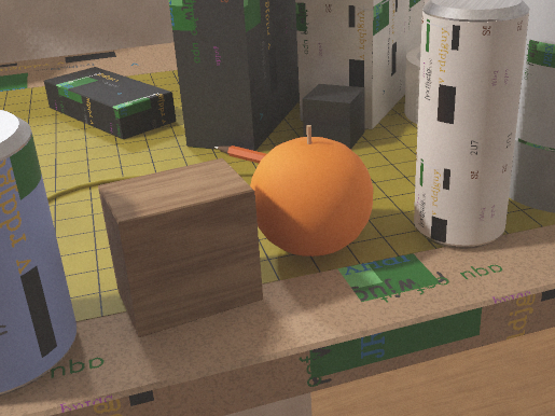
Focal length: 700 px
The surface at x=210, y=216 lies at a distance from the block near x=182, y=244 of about 0.018 m.
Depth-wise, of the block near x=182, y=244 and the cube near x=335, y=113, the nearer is the block.
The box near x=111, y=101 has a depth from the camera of 0.572 m.
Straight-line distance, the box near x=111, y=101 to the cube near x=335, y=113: 0.186 m.
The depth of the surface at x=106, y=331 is 0.347 m.
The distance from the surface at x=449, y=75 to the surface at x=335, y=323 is 0.136 m.
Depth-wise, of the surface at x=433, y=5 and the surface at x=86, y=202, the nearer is the surface at x=433, y=5.
